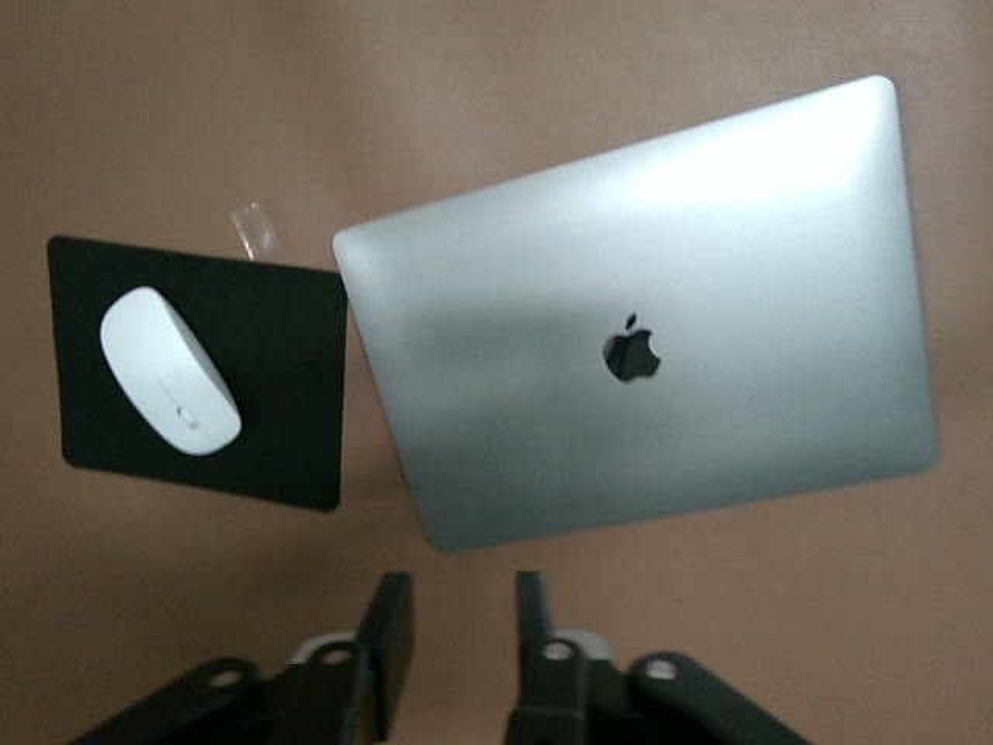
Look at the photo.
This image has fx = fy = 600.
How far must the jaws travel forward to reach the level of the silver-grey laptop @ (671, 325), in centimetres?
Around 17.7 cm to go.
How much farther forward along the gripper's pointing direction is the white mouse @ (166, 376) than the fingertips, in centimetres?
Approx. 21.2 cm.
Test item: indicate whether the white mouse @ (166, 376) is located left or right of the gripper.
Left, I think.
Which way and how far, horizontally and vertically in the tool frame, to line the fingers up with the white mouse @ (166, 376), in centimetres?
The alignment correction needed for the white mouse @ (166, 376) in the tool frame is 19.8 cm to the left and 4.6 cm up.
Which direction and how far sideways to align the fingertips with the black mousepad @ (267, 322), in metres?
0.137 m to the left to line up with the black mousepad @ (267, 322).
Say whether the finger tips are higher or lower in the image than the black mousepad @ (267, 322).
In the image, the finger tips appear lower than the black mousepad @ (267, 322).
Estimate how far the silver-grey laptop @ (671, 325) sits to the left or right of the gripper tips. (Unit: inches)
Close to 4.1 in to the right.
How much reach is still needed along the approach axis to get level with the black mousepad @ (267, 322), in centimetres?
Looks like 22.0 cm.
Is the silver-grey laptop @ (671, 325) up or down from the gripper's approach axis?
To aim directly at the silver-grey laptop @ (671, 325), the end effector must shift, in its own frame, up.
